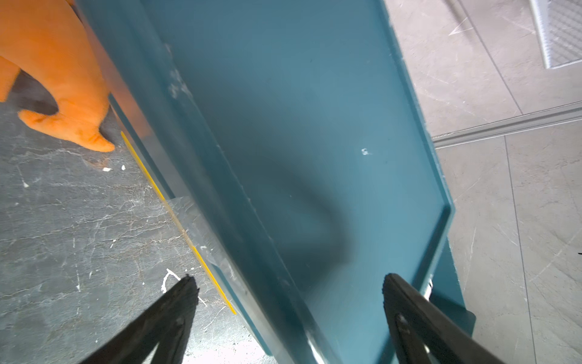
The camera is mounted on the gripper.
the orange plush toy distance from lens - 18 cm
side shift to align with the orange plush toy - 21 cm left
